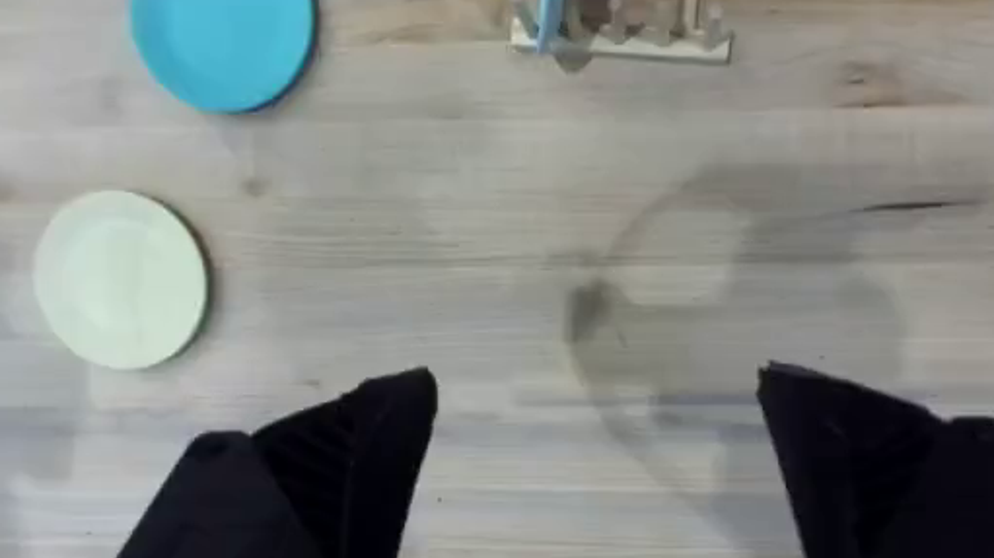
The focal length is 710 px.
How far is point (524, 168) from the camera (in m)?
0.438
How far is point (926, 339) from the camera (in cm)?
43.3
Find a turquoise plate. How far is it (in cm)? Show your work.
Location: (226, 39)
Edges: (141, 51), (312, 51)
Size in the image = 312 - 141 = 171 px
Physical size: about 10.9 cm
Distance from the camera = focal length * physical size / size in the image = 710 * 10.9 / 171 = 45.3 cm
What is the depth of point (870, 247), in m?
0.429
